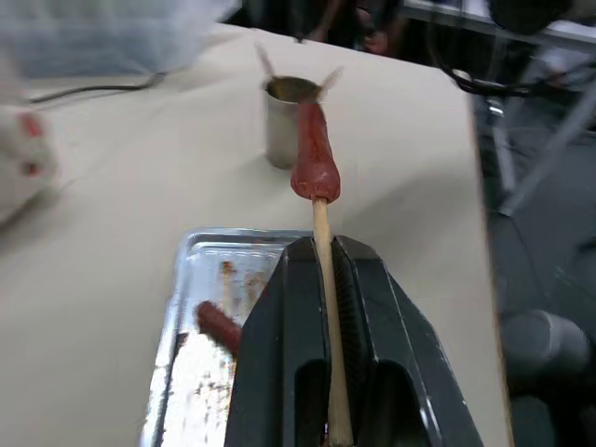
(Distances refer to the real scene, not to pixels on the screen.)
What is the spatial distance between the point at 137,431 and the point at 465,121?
20.90 inches

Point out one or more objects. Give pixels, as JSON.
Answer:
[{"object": "wooden skewer", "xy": [328, 280]}]

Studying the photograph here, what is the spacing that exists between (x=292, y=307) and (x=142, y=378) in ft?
0.66

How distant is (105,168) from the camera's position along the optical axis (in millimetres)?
382

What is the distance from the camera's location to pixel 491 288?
30.5 centimetres

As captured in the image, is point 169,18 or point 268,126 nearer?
point 268,126

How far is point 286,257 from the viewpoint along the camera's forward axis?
0.08 meters

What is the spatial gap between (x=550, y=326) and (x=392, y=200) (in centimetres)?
25.5

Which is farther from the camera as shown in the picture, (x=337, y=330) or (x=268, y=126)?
(x=268, y=126)

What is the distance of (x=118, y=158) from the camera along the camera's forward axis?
0.40 meters

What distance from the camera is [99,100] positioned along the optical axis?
485 mm

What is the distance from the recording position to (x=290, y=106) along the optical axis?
364mm

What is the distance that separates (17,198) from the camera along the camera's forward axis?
29.5 cm

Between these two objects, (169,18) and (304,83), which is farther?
(169,18)

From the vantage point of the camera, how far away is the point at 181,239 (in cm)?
31.5

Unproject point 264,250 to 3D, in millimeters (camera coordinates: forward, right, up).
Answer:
(307, -28, -20)

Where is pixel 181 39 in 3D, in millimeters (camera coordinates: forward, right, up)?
(506, -161, 261)
